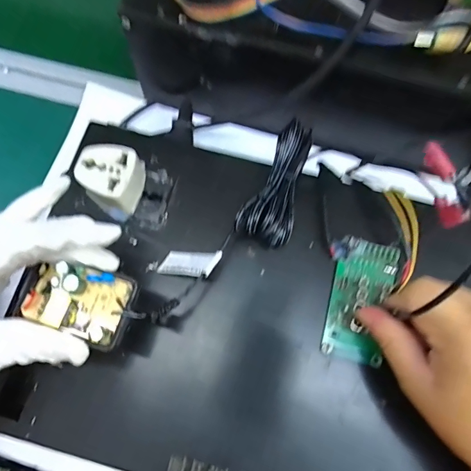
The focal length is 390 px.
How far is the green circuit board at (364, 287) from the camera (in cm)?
25.9
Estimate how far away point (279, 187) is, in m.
0.264
